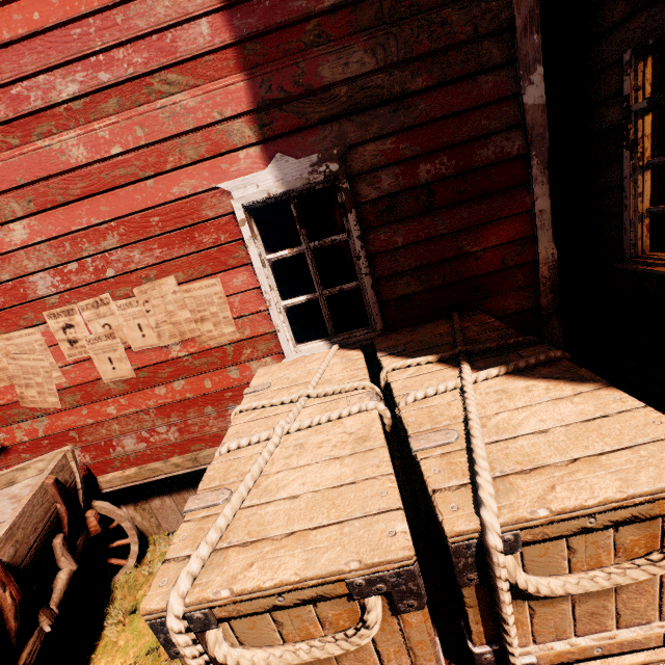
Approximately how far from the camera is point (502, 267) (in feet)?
9.50

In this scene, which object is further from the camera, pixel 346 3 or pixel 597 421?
pixel 346 3

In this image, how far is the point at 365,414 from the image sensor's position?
74.6 inches

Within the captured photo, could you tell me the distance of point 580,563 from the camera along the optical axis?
1208 millimetres

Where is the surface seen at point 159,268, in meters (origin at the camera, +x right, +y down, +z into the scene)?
(-1.50, -0.56, 2.89)

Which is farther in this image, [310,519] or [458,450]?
[458,450]

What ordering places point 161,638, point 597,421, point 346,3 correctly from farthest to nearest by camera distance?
point 346,3, point 597,421, point 161,638

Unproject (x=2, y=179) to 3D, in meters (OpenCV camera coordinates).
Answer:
(-2.63, -1.22, 2.65)

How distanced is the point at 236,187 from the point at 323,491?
2338 millimetres

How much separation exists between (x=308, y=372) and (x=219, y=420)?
4.21 feet

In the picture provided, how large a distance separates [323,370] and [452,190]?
5.88ft

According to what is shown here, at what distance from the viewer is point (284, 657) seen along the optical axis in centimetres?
121

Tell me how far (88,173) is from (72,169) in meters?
0.13

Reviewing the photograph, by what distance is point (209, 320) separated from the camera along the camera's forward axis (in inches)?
118

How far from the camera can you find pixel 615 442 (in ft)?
4.12

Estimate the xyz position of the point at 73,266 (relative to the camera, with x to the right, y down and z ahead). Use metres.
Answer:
(-2.24, -0.57, 2.88)

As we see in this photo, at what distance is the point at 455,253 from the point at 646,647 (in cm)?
248

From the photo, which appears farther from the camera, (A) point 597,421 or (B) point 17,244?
(B) point 17,244

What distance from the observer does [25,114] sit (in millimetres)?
2520

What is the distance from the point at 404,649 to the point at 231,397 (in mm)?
2436

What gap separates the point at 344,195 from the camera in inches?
105

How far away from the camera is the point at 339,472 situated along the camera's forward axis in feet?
4.96

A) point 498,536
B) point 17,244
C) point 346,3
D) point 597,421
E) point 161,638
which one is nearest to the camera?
point 498,536
